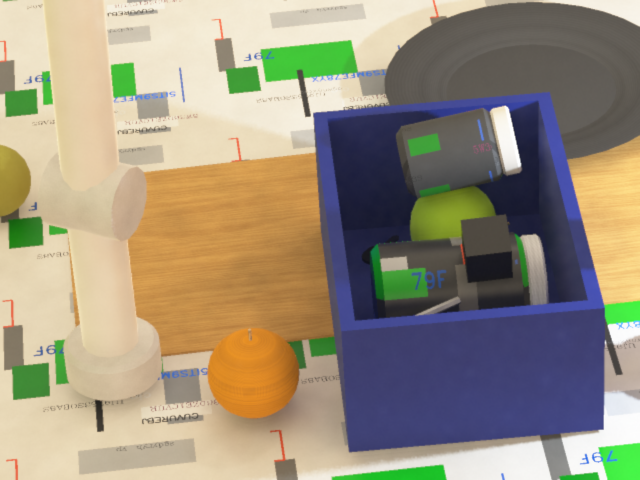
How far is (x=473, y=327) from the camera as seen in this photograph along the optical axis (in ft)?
6.927

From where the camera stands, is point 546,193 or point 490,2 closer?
point 546,193

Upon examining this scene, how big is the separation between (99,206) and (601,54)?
2.154ft

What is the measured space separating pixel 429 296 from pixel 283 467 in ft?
0.589

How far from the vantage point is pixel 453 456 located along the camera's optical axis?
7.113ft

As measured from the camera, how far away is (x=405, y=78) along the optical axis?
257.7 cm

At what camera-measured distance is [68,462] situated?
2.187m

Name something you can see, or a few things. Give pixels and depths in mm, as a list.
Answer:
- cube [486, 248]: 2182 mm
- jar [457, 151]: 2270 mm

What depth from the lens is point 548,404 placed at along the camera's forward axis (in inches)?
85.09

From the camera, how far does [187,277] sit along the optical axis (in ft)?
7.775

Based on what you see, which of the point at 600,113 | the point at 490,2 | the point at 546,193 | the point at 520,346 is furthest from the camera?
the point at 490,2

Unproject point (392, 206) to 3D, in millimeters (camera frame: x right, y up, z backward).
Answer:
(62, 29, -2396)

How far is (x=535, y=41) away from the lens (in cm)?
263.1

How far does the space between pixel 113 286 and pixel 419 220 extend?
277 mm

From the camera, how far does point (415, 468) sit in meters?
2.159

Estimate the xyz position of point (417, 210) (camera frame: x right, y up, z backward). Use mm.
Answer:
(81, 24, -2317)

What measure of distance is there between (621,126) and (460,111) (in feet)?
0.707

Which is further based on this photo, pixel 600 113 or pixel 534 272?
pixel 600 113
